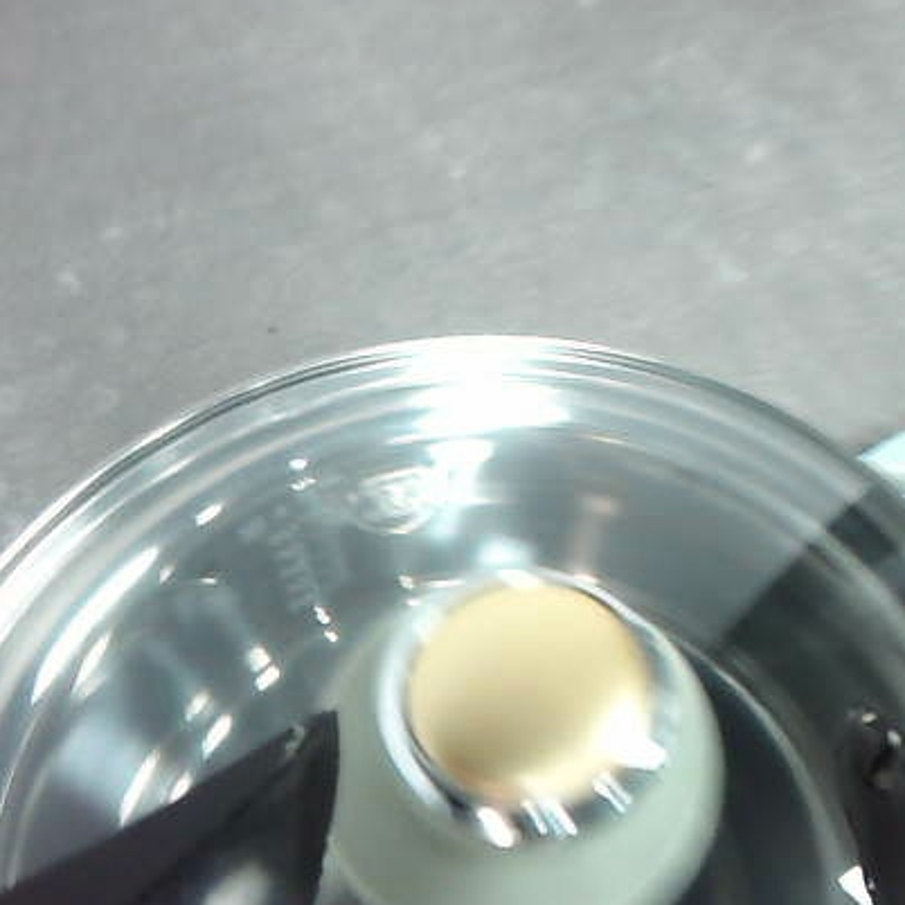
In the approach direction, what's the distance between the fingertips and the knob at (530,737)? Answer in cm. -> 1.6 cm
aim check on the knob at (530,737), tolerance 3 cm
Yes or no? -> yes
